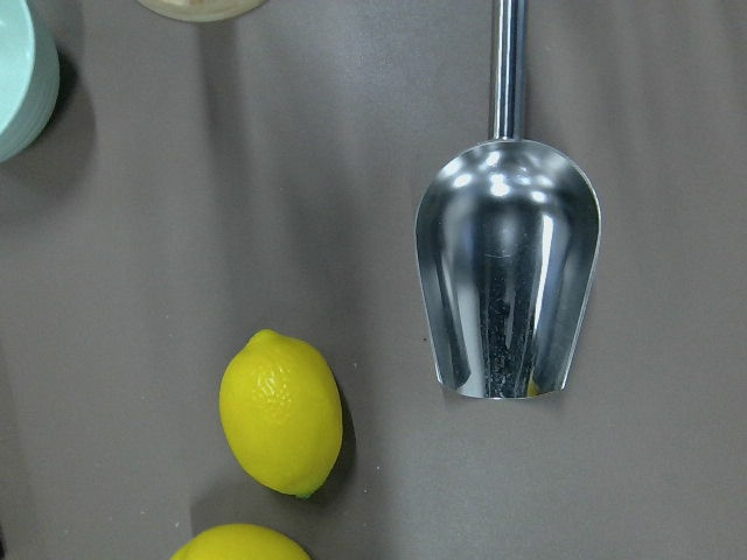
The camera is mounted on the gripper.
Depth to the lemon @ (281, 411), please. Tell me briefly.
I'd say 275 mm.
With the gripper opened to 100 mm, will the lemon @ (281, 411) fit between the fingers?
Yep
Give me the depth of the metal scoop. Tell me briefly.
Around 286 mm.
